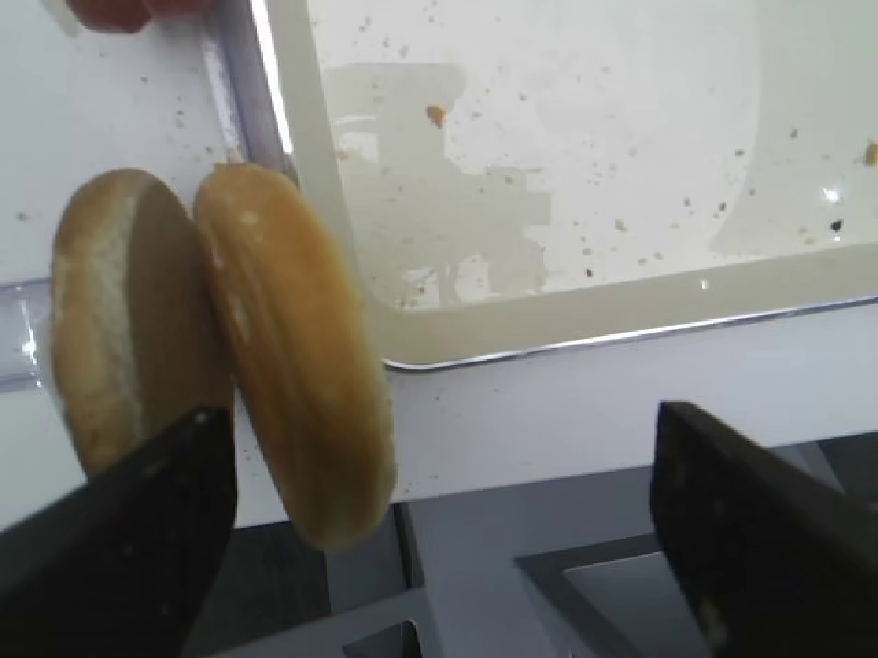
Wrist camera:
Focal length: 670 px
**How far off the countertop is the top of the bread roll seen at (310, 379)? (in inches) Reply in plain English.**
Its top is 3.7 inches up.

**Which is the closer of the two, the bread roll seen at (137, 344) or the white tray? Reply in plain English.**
The bread roll is nearer the lens.

